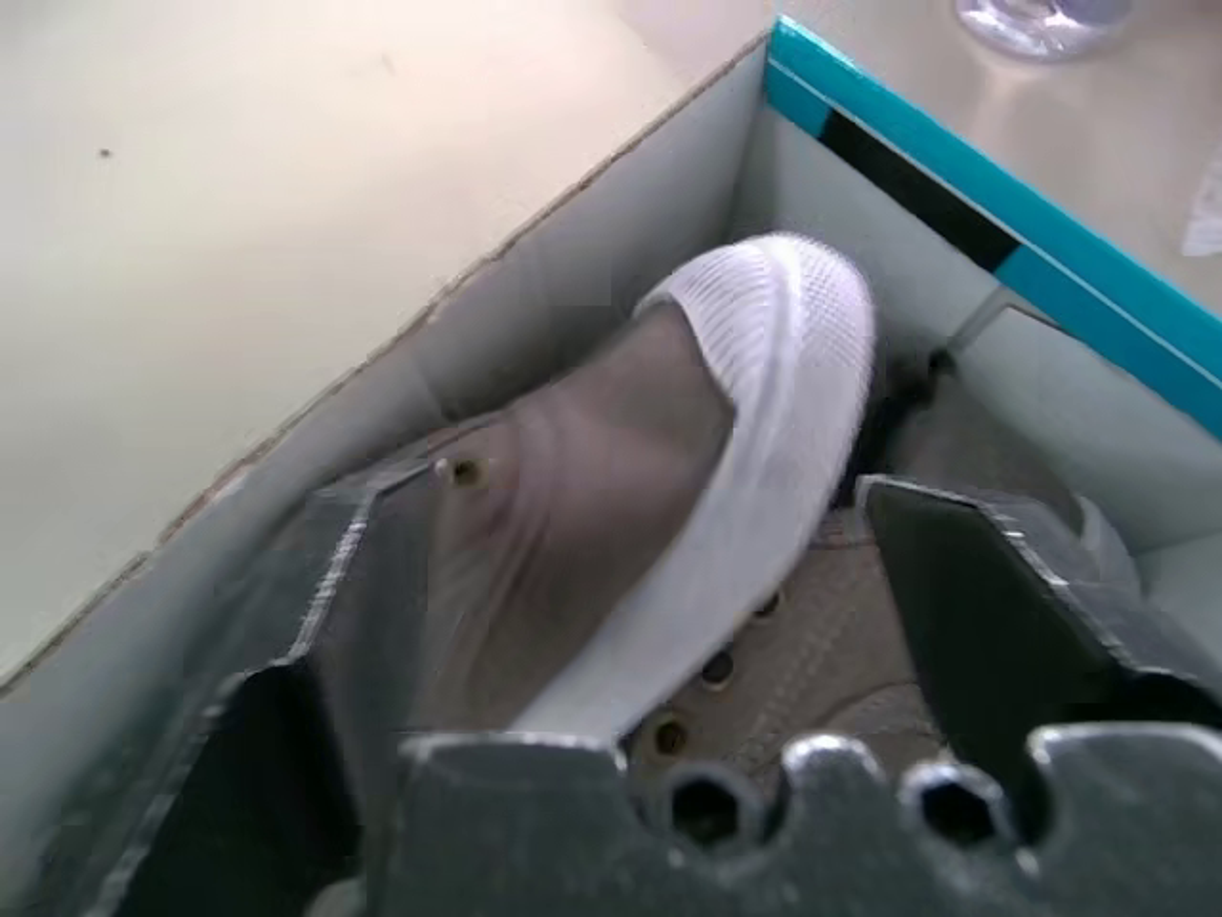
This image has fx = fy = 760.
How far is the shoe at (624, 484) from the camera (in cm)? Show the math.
Actual size ≈ 5.2 cm
Edge pixels: (554, 382), (728, 636)
Apparent size = √((728 − 554)² + (636 − 382)²) = 308 px
Depth = focal length × actual size / apparent size = 760 × 5.2 / 308 = 12.8 cm
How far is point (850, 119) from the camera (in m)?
0.144
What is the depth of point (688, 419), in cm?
11.9
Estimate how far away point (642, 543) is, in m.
0.120
